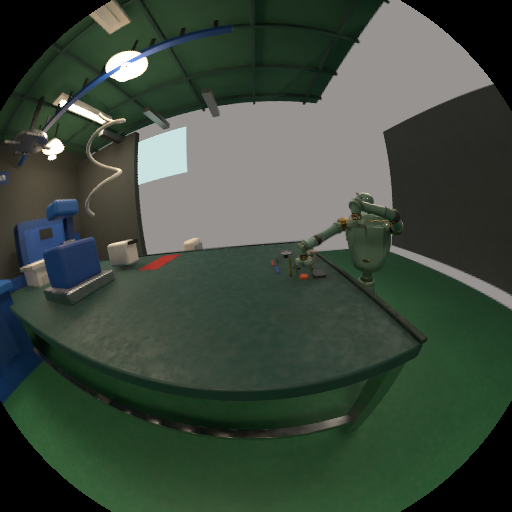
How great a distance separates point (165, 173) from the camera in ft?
12.224

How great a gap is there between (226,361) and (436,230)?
6.121 metres

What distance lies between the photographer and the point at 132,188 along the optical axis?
11.901 ft

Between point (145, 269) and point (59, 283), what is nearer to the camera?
point (59, 283)

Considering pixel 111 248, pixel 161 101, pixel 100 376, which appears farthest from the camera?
pixel 161 101

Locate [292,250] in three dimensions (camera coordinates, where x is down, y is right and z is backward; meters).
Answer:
(-0.065, 0.432, -2.067)

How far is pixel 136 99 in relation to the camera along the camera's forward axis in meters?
2.280

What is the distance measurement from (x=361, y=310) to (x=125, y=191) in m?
5.352

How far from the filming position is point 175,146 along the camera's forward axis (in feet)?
11.657

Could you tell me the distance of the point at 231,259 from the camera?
6.227 ft

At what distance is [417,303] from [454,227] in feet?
10.413

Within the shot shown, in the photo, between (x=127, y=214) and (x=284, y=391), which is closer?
(x=284, y=391)

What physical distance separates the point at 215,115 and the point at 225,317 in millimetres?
4663

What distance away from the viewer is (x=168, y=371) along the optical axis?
0.472 m

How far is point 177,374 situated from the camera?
0.464m

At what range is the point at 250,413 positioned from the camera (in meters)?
0.976

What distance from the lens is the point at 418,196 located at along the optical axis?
12.266 ft

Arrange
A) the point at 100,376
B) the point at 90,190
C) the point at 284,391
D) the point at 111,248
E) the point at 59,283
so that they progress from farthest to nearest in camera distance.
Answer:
the point at 90,190, the point at 111,248, the point at 100,376, the point at 59,283, the point at 284,391

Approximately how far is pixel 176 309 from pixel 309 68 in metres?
4.590

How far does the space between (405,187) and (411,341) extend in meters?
6.543

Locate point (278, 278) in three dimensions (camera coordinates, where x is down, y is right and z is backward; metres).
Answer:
(0.162, 0.162, -1.261)

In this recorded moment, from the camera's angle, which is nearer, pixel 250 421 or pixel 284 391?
pixel 284 391

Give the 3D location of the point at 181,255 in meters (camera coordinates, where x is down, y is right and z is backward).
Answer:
(-0.007, -1.048, -2.343)
